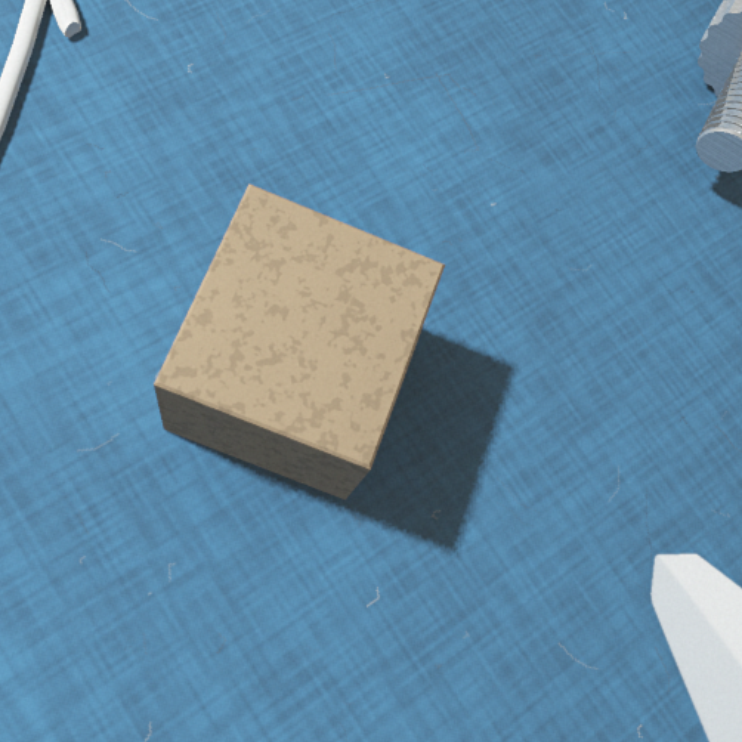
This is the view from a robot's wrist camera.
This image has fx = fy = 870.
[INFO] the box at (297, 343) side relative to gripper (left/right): left
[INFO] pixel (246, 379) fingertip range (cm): 12
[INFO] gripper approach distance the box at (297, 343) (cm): 12
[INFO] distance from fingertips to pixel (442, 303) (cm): 19
